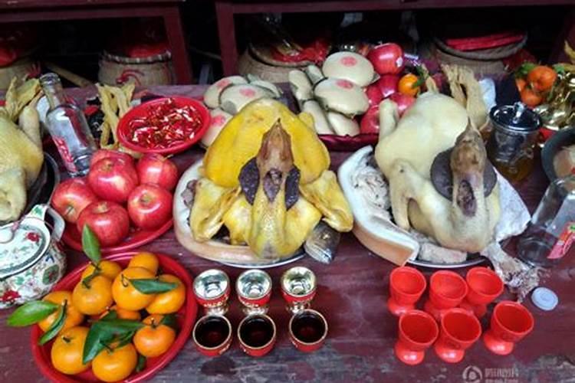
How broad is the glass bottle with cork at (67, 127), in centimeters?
7.1 centimeters
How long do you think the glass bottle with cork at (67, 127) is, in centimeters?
20.1 centimeters
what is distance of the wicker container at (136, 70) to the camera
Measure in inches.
79.2 inches
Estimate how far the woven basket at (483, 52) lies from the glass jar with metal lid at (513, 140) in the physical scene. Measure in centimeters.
81.4 centimeters
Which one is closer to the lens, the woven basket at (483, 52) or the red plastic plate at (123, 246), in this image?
The red plastic plate
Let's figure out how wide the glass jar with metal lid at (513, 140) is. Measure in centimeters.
8.5 centimeters
